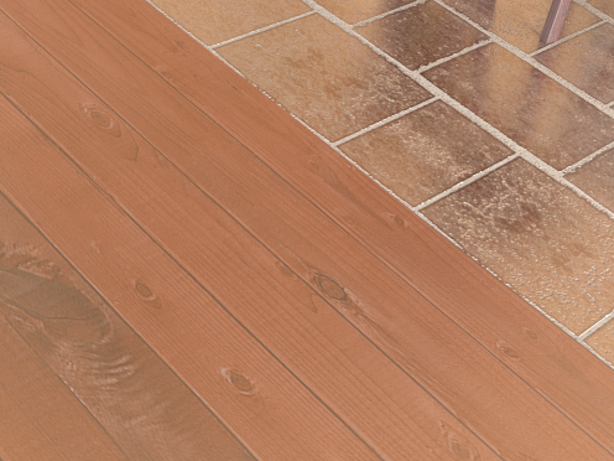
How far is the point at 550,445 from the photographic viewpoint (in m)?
2.20

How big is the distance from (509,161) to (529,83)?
402 mm

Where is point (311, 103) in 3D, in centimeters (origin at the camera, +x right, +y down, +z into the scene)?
(1, -34, 296)

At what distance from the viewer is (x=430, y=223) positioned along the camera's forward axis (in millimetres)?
2659

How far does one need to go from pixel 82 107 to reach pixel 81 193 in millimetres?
336

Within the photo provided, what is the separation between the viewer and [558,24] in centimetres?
333

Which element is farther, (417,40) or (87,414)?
(417,40)

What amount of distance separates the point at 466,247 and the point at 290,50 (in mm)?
881

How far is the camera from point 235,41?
3.14 m

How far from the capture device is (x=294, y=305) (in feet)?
7.88

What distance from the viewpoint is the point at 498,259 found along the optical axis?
2595mm

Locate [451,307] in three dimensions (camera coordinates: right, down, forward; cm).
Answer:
(32, 17, 245)

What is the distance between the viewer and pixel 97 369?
86.8 inches

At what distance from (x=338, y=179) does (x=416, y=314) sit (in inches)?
18.5

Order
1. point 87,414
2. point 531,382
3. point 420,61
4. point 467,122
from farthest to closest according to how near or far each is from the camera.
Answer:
point 420,61
point 467,122
point 531,382
point 87,414

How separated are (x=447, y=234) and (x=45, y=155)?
3.23ft

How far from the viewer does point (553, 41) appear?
11.1 feet

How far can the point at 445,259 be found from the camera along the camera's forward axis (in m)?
2.57

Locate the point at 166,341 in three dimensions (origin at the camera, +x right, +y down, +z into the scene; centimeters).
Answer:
(-29, 23, 228)

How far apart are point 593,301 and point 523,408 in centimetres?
40

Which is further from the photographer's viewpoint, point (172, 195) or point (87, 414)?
point (172, 195)

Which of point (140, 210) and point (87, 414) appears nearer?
point (87, 414)

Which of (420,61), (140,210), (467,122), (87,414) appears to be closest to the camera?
(87,414)
